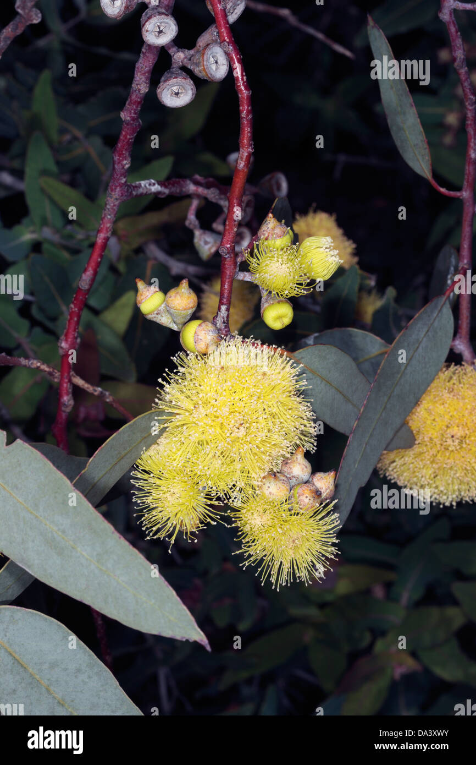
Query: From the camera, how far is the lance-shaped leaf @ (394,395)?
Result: 35.8 cm.
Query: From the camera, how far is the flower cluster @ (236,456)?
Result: 33.2 cm.
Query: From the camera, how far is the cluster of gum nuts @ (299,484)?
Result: 34.7 cm.
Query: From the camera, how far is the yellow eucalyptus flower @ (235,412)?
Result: 33.8 cm.
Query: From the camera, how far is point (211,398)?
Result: 33.6 cm.
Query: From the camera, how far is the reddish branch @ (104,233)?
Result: 36.1 cm.
